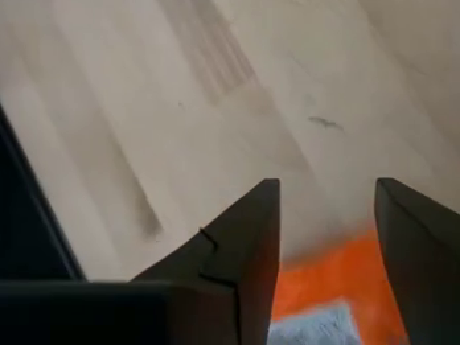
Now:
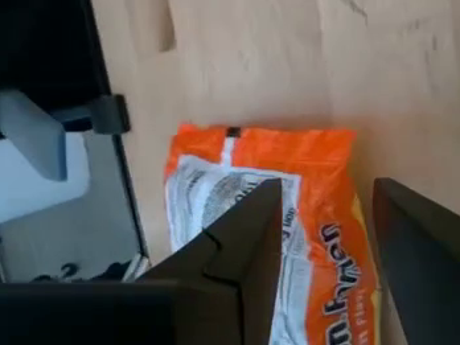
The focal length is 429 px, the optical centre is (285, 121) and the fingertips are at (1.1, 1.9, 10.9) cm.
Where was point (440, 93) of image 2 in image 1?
[437, 165]
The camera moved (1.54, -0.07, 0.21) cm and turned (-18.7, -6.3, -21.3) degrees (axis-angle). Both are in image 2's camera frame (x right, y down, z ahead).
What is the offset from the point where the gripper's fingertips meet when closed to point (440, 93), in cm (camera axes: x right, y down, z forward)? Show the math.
Match in image 1: (437, 165)
Lens distortion: small
With the camera's turn undone = (437, 165) rotated by (18.7, 6.3, 21.3) degrees = (490, 90)
Shift in x = 490 - 440 = 50 px
Pixels from centre = 490 - 285 = 205 px
Depth = (focal length × move right - pixels from centre × move ahead) / shift = (429 × 1.54 - 205 × 0.21) / 50 = (660.66 - 43.05) / 50 = 617.61 / 50 = 12.4 cm
Right of the camera = (x - centre x) × depth / focal length = (440 - 285) × 12.4 / 429 = 4.5 cm
Down from the camera = (y - centre y) × depth / focal length = (93 - 121) × 12.4 / 429 = -0.8 cm
From the fingertips = (right, down, depth) - fingertips = (4.5, -0.8, 12.4) - (1.1, 1.9, 10.9) = (3.4, -2.7, 1.5) cm
Would the fingertips close on that exact spot? no
